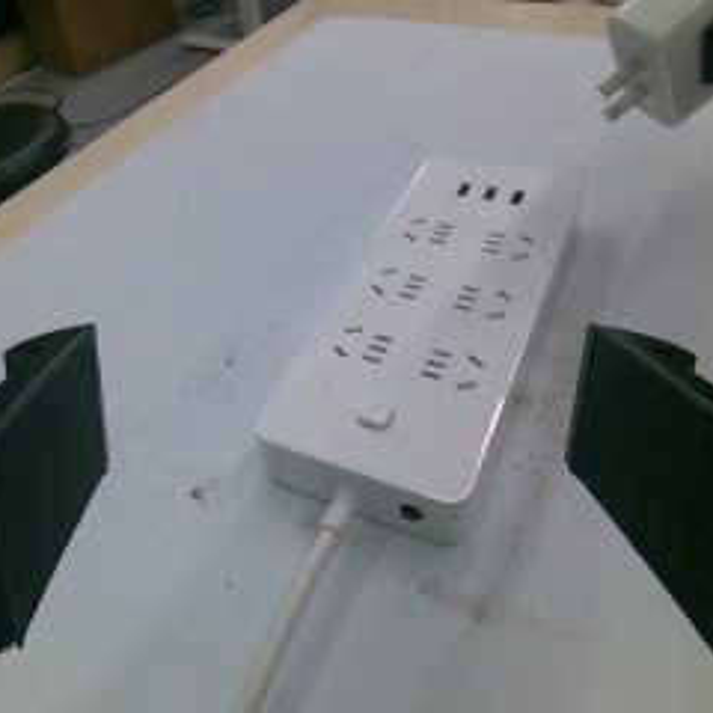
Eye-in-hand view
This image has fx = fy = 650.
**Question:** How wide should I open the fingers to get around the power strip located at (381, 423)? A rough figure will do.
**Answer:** About 3 inches across.

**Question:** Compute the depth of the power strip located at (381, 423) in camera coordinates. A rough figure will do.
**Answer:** Its depth is about 10 inches.

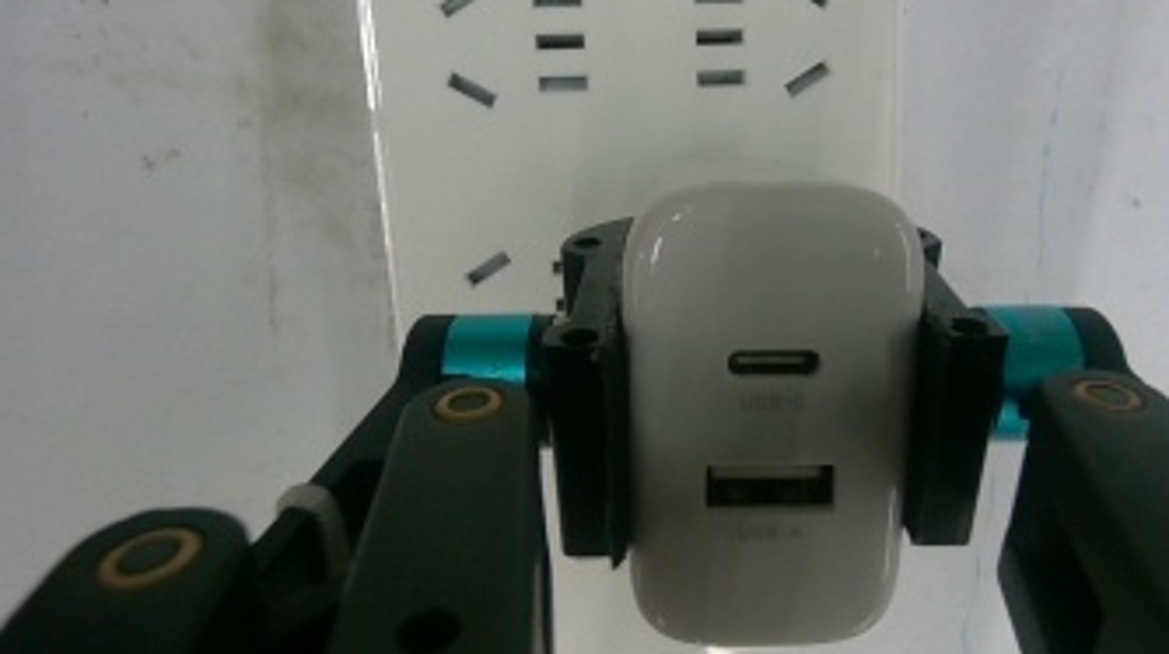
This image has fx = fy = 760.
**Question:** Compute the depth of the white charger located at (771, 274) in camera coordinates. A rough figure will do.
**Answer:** Its depth is about 3 inches.

